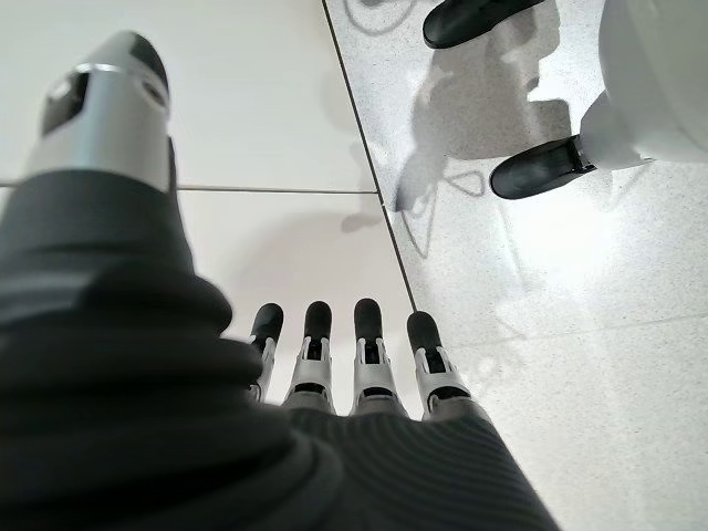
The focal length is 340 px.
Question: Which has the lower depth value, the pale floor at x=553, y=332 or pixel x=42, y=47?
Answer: Pixel x=42, y=47 is closer to the camera.

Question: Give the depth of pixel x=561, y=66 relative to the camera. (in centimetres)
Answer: I'd say 51.8 cm.

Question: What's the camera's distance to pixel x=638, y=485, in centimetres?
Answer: The depth is 53.9 cm.

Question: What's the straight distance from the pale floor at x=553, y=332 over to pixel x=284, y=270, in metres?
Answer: About 0.488 m apart.

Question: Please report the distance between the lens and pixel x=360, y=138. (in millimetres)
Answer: 551 mm, roughly.

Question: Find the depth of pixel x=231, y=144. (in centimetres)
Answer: Roughly 27.0 cm from the viewpoint.

